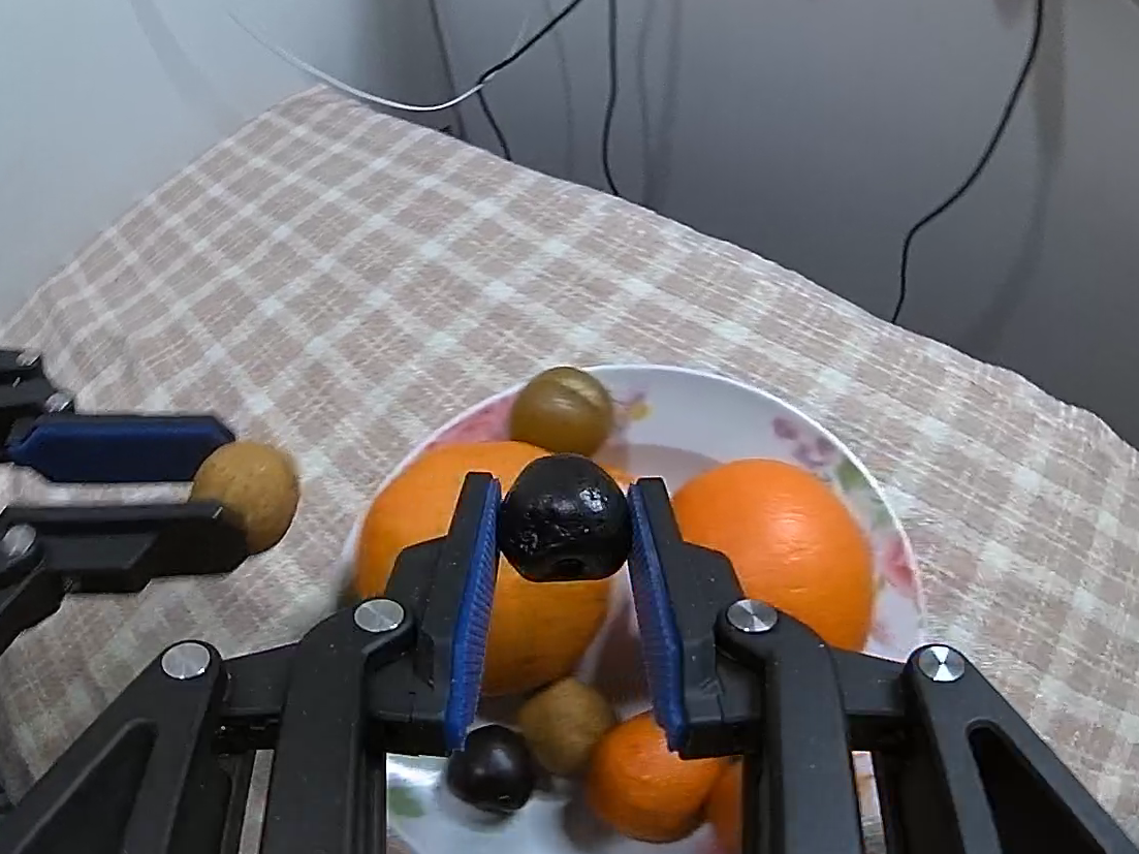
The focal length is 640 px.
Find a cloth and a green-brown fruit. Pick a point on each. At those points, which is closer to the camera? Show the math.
Cloth: pixel (347, 276), depth ≈ 31.8 cm
Green-brown fruit: pixel (565, 411), depth ≈ 19.1 cm
Depths: 19.1 < 31.8
Closer to the camera: green-brown fruit
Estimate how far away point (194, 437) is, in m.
0.132
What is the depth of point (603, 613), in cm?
16.4
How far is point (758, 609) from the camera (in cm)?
7.8
